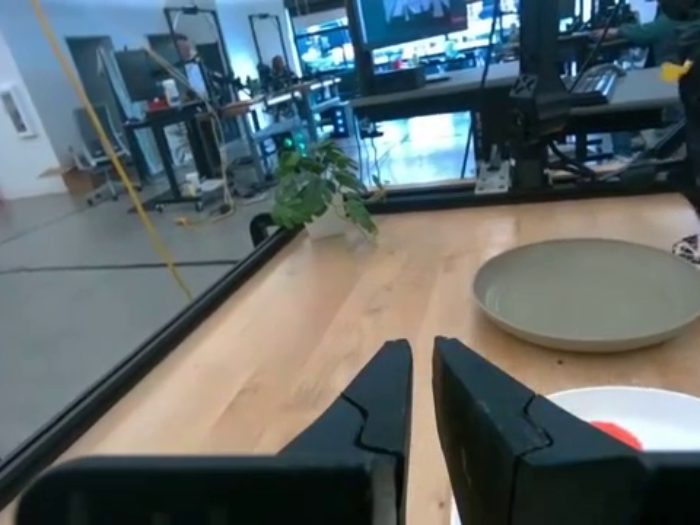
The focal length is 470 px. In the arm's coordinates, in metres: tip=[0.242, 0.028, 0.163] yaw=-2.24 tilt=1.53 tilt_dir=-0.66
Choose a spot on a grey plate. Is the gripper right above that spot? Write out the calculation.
Grey plate: at (581, 293)
Where the gripper would land: below the picture
Error right in the picture ≈ 0.166 m
Error up in the picture ≈ 0.315 m
Picture right, in the arm's axes = (cos(yaw), sin(yaw)) = (cos(-2.24), sin(-2.24)) = (-0.620, -0.784)
Picture up, in the arm's axes = (-sin(yaw), cos(yaw)) = (0.784, -0.620)
Move = error right · picture right + error up · picture up = 0.166 · (-0.620, -0.784) + 0.315 · (0.784, -0.620) = (0.144, -0.325) m
Goal = tip + move = (0.242, 0.028) + (0.144, -0.325) = (0.386, -0.297) m
Distance to move = √(0.144² + (-0.325)²) = 0.355 m
Lined up (within 0.02 m)? 0.355 ≥ 0.02, so no
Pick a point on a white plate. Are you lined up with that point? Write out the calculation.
White plate: at (675, 422)
Where the gripper would land: below the picture
Error right in the picture ≈ 0.154 m
Error up in the picture ≈ 0.137 m
Picture right, in the arm's axes = (cos(yaw), sin(yaw)) = (cos(-2.24), sin(-2.24)) = (-0.620, -0.784)
Picture up, in the arm's axes = (-sin(yaw), cos(yaw)) = (0.784, -0.620)
Move = error right · picture right + error up · picture up = 0.154 · (-0.620, -0.784) + 0.137 · (0.784, -0.620) = (0.012, -0.206) m
Goal = tip + move = (0.242, 0.028) + (0.012, -0.206) = (0.254, -0.178) m
Distance to move = √(0.012² + (-0.206)²) = 0.206 m
Lined up (within 0.02 m)? 0.206 ≥ 0.02, so no
